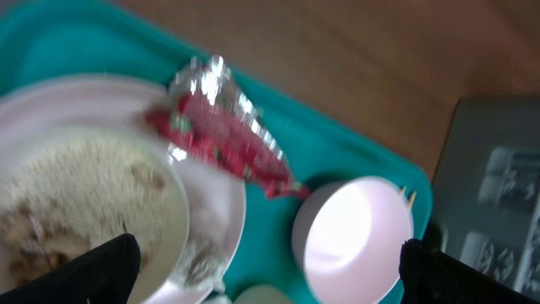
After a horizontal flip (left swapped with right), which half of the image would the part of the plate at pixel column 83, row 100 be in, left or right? right
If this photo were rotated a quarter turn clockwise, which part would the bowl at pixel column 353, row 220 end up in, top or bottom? bottom
